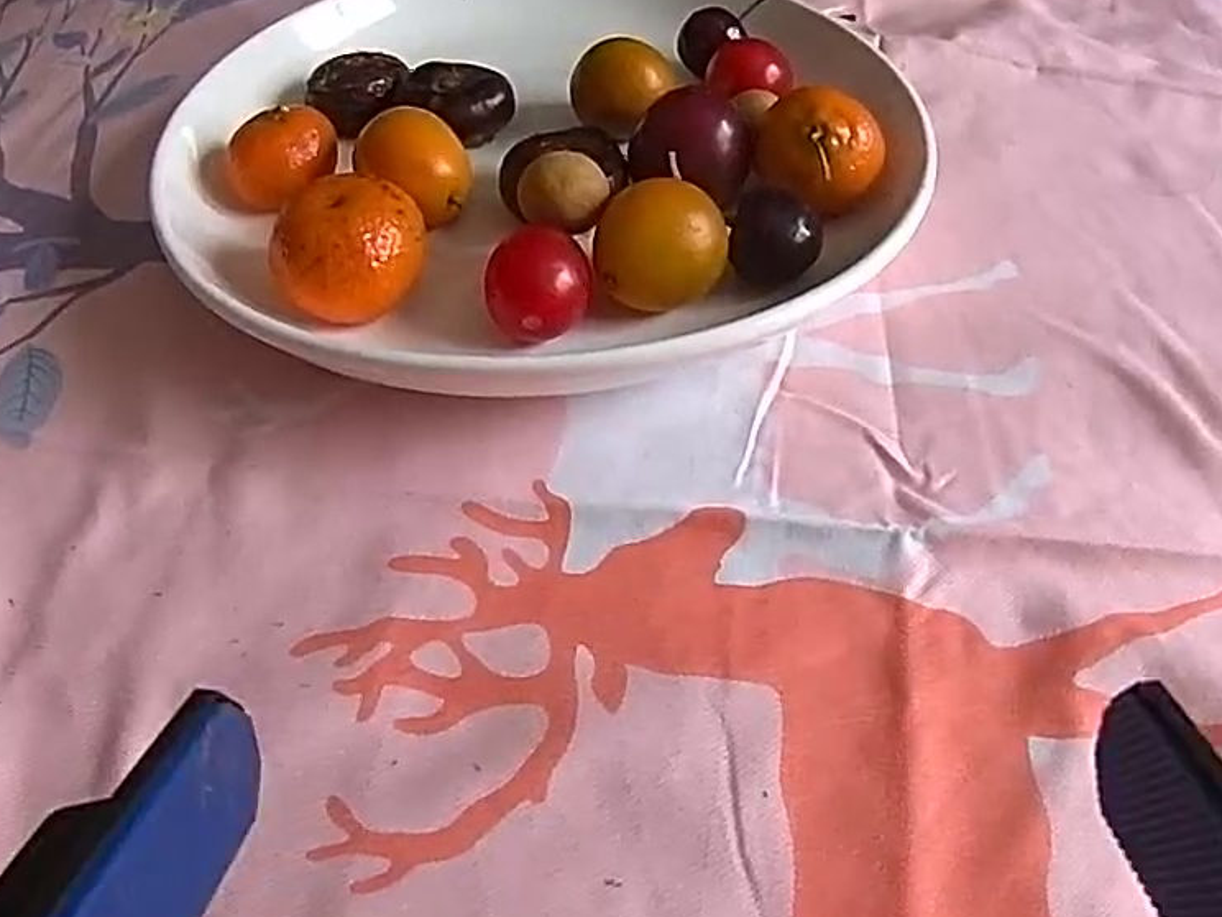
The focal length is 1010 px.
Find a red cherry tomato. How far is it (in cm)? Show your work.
Pixel: (537, 275)
Edge pixels: (483, 284), (592, 284)
Size in pixels = 592 - 483 = 109 px
Real size ≈ 2.9 cm
Depth = focal length · real size / size in pixels = 1010 · 2.9 / 109 = 26.9 cm
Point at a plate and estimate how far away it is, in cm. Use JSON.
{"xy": [511, 15], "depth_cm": 39.6}
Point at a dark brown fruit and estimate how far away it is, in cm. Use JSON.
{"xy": [347, 89], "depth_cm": 33.2}
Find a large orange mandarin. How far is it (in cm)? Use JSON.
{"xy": [347, 252], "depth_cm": 25.7}
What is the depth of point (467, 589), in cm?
23.1
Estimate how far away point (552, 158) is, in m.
0.28
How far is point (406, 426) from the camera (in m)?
0.26
